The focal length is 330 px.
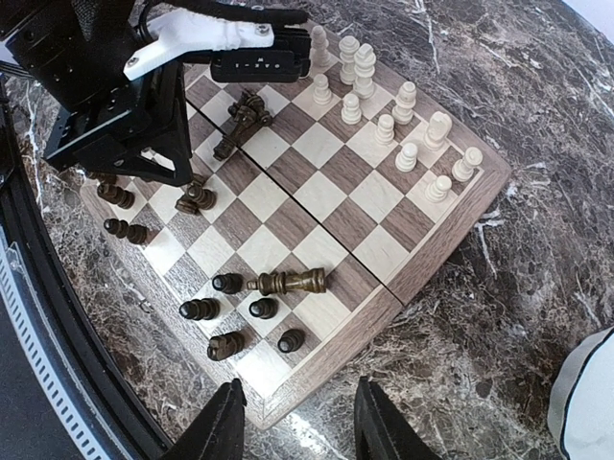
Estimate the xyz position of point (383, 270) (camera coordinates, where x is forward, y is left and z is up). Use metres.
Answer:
(0.225, -0.060, -0.028)

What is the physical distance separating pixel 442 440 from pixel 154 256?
28.5 cm

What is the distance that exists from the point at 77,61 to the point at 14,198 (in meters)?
0.369

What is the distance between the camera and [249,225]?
0.811ft

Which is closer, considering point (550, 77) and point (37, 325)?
point (550, 77)

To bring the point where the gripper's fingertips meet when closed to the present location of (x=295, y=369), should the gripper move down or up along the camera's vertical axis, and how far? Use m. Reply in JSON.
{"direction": "down", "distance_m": 0.047}

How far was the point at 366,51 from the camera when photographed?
0.204 m

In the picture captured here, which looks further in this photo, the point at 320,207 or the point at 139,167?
the point at 320,207

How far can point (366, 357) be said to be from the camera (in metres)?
0.239

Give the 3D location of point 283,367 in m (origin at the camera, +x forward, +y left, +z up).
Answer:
(0.223, 0.011, -0.099)

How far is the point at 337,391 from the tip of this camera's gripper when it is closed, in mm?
164

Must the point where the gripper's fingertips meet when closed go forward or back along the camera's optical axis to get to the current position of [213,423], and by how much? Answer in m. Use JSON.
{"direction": "back", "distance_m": 0.023}

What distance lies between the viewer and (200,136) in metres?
0.270

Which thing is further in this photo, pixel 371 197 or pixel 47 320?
pixel 47 320

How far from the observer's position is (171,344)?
0.264 metres

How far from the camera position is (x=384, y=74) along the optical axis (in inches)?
10.11

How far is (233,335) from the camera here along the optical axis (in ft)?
0.736

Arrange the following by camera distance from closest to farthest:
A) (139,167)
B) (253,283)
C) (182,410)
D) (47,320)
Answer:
(139,167)
(253,283)
(182,410)
(47,320)

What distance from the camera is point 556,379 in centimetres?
20.6

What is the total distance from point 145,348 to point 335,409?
176mm

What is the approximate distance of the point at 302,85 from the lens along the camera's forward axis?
0.265 m

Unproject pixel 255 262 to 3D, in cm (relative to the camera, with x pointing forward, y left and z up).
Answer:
(24.1, 3.1, -2.3)

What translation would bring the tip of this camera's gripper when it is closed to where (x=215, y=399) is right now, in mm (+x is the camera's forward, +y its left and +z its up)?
(-13, 23, 6)

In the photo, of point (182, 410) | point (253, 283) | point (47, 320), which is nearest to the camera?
point (253, 283)

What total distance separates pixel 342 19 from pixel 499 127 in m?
0.199

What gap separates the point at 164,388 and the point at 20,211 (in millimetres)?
309

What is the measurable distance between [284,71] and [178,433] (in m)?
0.300
